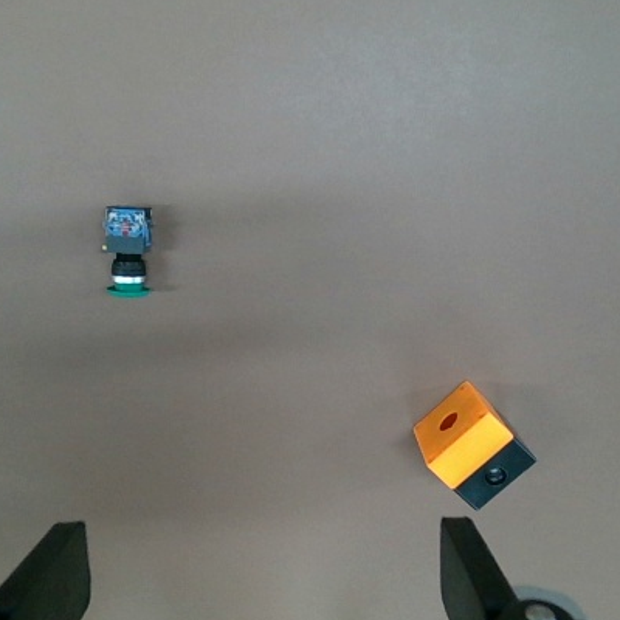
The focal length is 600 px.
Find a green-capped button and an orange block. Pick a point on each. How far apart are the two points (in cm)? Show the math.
Green-capped button: pixel (126, 251), depth ≈ 51.3 cm
Orange block: pixel (471, 444), depth ≈ 50.7 cm
Difference in the image plane ≈ 33.6 cm
Depth difference = 51.3 - 50.7 = 0.6 cm
Straight-line distance = sqrt(difference in the image plane^2 + depth difference^2) = sqrt(33.6^2 + 0.6^2) = 33.6 cm
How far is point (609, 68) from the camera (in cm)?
49.7
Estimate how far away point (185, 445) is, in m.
0.59
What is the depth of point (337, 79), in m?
0.50
